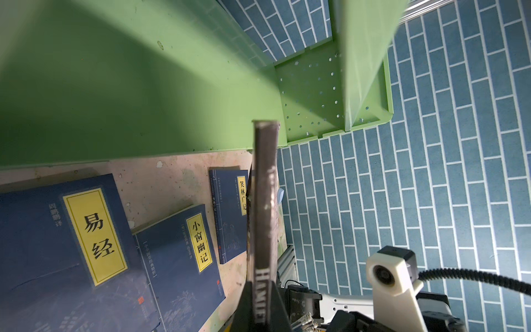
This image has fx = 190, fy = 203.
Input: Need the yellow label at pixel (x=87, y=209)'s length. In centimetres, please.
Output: 9.1 cm.
